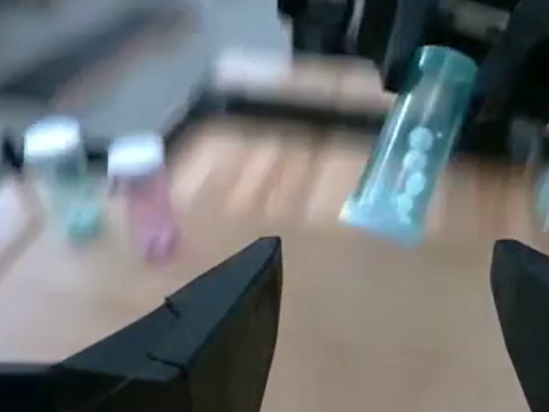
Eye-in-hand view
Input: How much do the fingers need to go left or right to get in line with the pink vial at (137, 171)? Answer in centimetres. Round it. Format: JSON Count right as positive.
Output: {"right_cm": -11}
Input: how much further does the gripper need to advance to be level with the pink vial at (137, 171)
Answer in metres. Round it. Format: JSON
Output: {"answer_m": 0.14}
